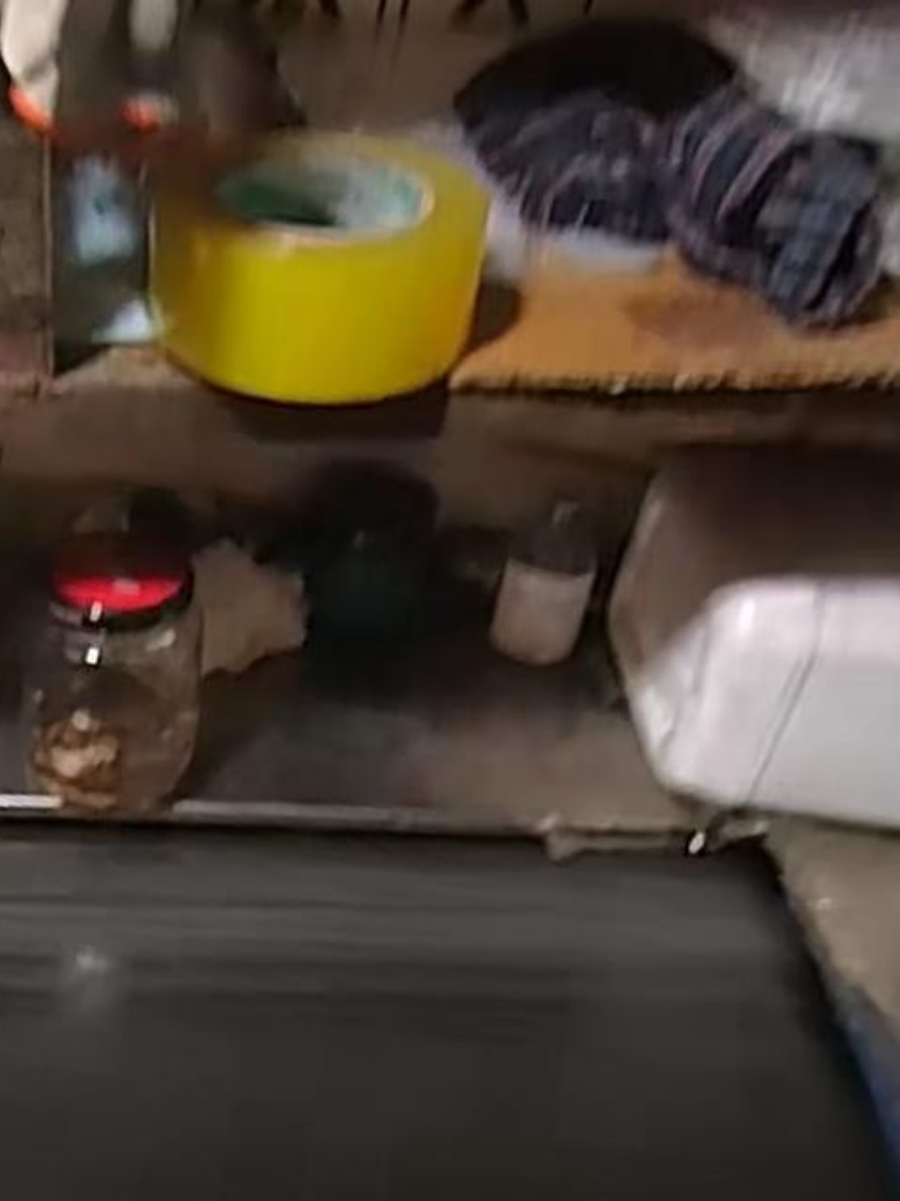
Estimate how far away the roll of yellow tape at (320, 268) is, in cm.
53.6
